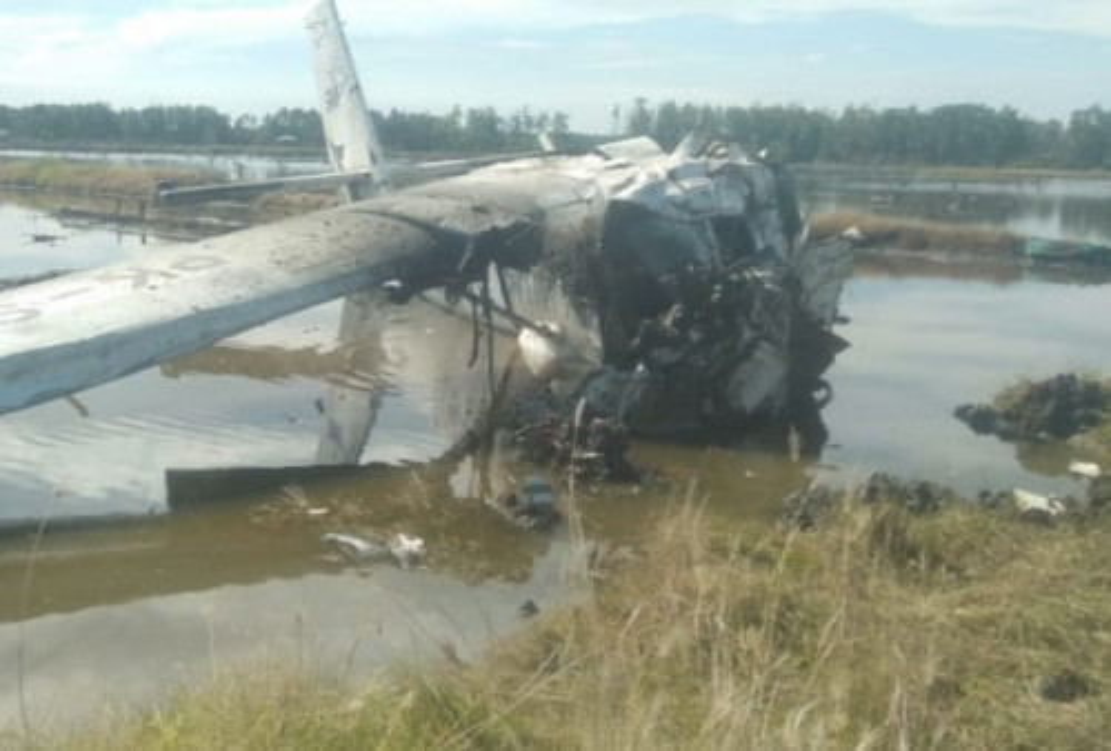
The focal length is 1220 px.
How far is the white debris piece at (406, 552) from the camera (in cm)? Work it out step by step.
Edges: (388, 544), (425, 544)
Actual size ~ 25.2 cm
Size in the image = 425 - 388 = 37 px
Distance from the camera = focal length * actual size / size in the image = 1220 * 25.2 / 37 = 830.9 cm
